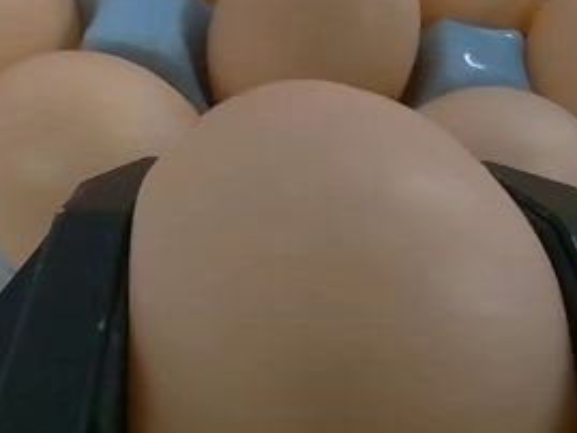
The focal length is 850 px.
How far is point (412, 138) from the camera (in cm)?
7.5
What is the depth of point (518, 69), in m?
0.165
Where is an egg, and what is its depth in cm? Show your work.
Pixel: (354, 425)
Edges: (129, 363), (569, 363)
Size in the image = 569 - 129 = 440 px
Actual size ~ 3.4 cm
Depth = focal length * actual size / size in the image = 850 * 3.4 / 440 = 6.6 cm
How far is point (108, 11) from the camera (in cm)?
15.5
